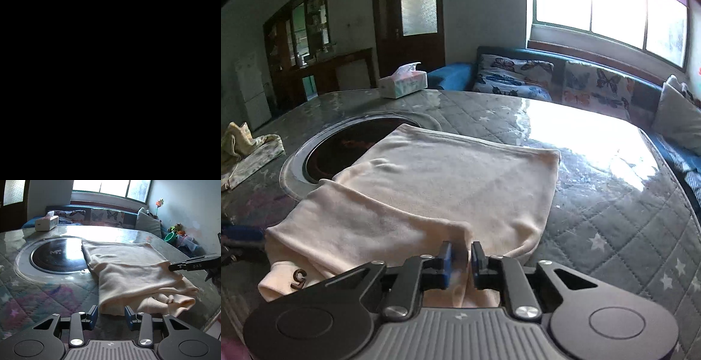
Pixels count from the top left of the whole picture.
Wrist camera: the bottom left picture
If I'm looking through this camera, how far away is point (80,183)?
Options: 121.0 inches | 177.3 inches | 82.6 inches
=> 82.6 inches
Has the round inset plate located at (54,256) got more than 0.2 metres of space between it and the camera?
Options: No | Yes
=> Yes
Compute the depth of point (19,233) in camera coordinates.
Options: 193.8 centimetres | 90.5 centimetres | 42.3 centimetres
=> 42.3 centimetres
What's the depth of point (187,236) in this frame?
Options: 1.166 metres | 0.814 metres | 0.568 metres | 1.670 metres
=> 1.670 metres
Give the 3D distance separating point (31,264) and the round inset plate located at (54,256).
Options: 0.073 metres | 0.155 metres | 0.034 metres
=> 0.073 metres
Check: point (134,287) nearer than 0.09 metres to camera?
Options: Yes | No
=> No
